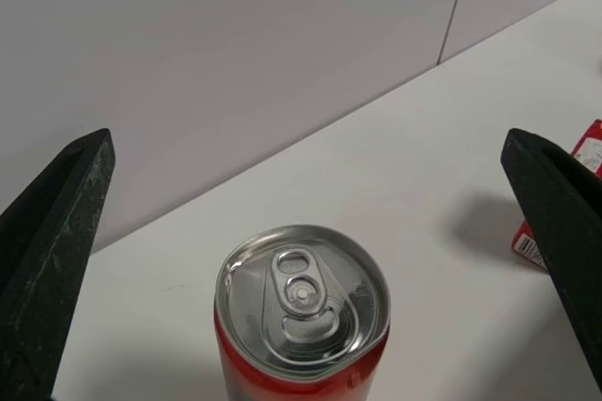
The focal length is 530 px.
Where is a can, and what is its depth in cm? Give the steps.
Pixel: (302, 291)
Edge pixels: (215, 332), (387, 332)
Apparent size = 387 - 215 = 172 px
True size ≈ 5.3 cm
Depth = focal length * true size / apparent size = 530 * 5.3 / 172 = 16.3 cm
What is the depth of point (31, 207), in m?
0.094
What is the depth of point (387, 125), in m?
0.442
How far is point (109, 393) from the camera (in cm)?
29.7
